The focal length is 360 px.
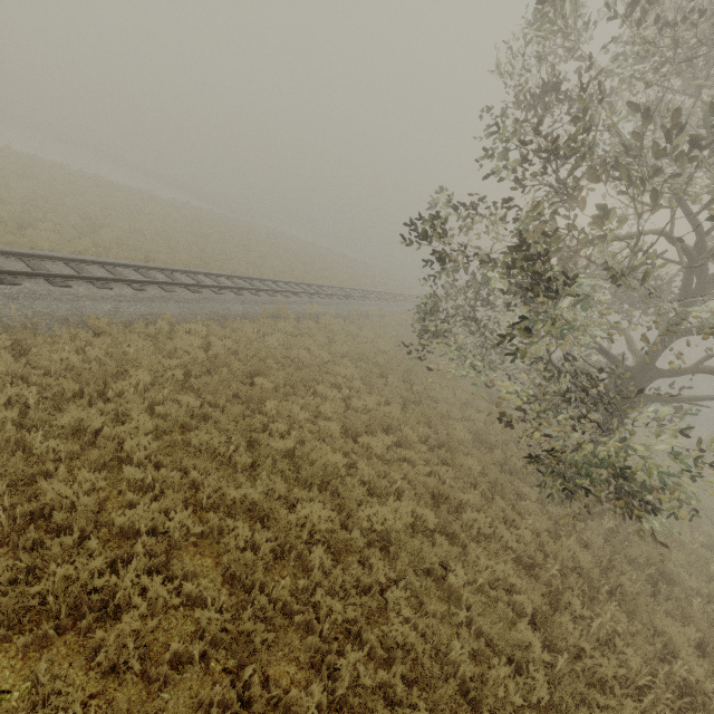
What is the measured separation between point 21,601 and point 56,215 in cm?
2000

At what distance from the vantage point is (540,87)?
24.7ft

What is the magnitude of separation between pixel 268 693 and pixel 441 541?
4.34 m

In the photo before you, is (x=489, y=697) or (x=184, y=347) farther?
(x=184, y=347)

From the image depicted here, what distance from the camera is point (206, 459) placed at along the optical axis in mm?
6879

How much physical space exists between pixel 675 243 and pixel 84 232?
69.6 ft

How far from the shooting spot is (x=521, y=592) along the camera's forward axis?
266 inches

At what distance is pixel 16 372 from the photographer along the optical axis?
683 centimetres

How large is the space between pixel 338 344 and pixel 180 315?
20.9 ft

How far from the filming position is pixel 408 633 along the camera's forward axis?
16.3ft

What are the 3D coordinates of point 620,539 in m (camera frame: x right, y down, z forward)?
(7.47, 5.16, 10.10)

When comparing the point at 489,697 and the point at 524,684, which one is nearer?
the point at 489,697

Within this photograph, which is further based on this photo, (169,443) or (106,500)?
(169,443)

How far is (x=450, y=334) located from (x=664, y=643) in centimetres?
825

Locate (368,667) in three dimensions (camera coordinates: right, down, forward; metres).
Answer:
(0.14, 3.74, 4.30)

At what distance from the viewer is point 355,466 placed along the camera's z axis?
856cm

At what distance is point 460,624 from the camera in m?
5.93

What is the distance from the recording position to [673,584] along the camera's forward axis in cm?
875

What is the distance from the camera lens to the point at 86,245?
14328mm

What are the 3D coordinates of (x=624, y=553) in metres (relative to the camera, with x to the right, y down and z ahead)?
(7.01, 5.17, 9.37)

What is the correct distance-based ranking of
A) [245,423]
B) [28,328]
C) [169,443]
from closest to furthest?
[169,443] < [245,423] < [28,328]

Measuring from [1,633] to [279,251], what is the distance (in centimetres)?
3271

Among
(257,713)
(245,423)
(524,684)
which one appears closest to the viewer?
(257,713)
